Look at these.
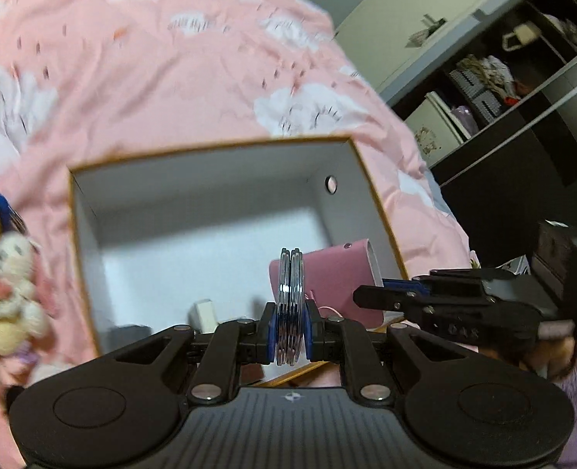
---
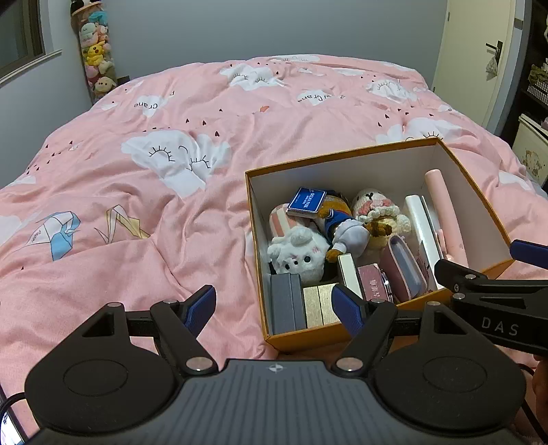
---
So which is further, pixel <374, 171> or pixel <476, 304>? Out of pixel <374, 171> and pixel <476, 304>, the one further from the camera is pixel <374, 171>.
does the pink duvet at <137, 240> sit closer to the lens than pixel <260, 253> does no
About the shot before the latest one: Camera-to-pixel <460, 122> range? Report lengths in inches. In camera coordinates, pixel <460, 122> has a depth of 64 inches.
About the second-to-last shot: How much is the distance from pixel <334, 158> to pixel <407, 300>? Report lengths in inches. The real-world distance between pixel <334, 158> and pixel <407, 300> is approximately 8 inches.
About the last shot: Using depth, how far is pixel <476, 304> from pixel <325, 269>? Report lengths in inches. As the crow flies, pixel <476, 304> to pixel <325, 269> is 8 inches.
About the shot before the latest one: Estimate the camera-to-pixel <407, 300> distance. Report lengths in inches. Looking through the camera, pixel <407, 300> is about 7 inches away.
